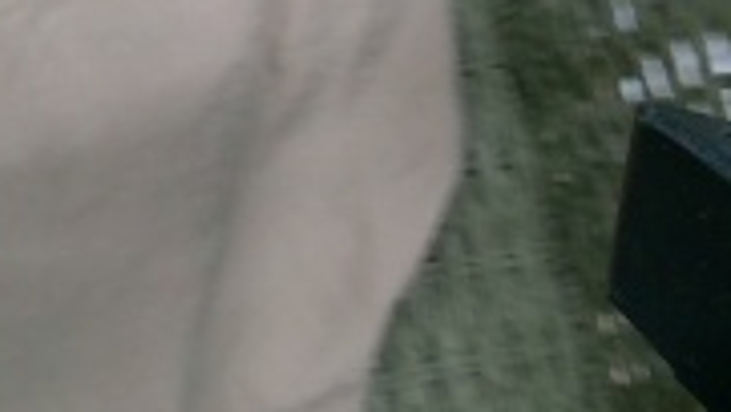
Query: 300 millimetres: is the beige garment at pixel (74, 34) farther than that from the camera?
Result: No
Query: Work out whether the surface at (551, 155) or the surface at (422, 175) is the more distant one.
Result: The surface at (551, 155)
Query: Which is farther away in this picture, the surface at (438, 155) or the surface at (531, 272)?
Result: The surface at (531, 272)
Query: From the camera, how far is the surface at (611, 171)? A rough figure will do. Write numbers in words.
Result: Two hundred five millimetres
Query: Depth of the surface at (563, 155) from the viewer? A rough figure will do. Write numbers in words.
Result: Two hundred twenty-three millimetres
